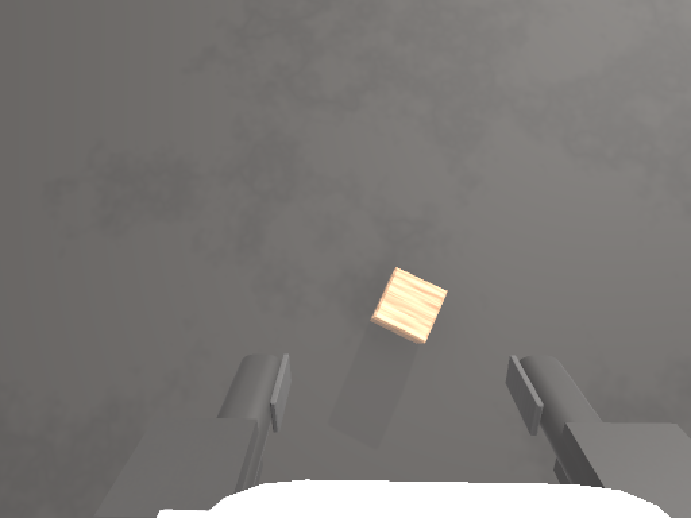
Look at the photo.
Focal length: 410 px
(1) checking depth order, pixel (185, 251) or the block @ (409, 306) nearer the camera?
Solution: The block @ (409, 306).
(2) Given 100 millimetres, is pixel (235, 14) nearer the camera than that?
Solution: No.
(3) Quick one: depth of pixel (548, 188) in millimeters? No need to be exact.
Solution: Roughly 230 millimetres.
